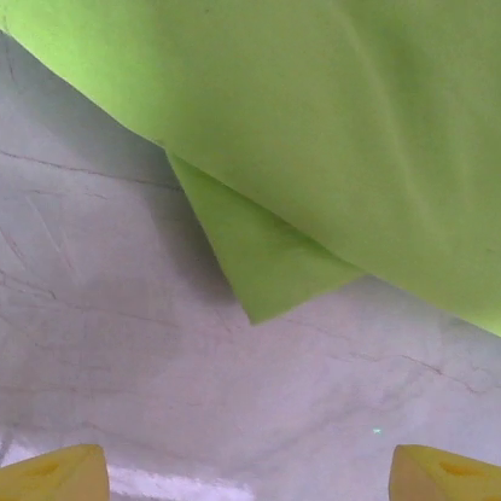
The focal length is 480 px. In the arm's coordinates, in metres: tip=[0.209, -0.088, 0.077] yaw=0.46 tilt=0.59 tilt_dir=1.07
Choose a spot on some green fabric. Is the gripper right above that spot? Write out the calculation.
Green fabric: at (438, 147)
Spot straight below the gripper: (157, 388)
Error right in the image: about 0.080 m
Error up in the image: about 0.071 m
Image right, in the arm's axes = (cos(yaw), sin(yaw)) = (cos(0.46), sin(0.46)) = (0.896, 0.444)
Image up, in the arm's axes = (-sin(yaw), cos(yaw)) = (-0.444, 0.896)
Move = error right * image right + error up * image up = 0.080 * (0.896, 0.444) + 0.071 * (-0.444, 0.896) = (0.040, 0.099) m
Target = tip + move = (0.209, -0.088) + (0.040, 0.099) = (0.249, 0.011) m
Distance to move = sqrt(0.040^2 + 0.099^2) = 0.107 m
Lined up (within 0.02 m)? 0.107 >= 0.02, so no
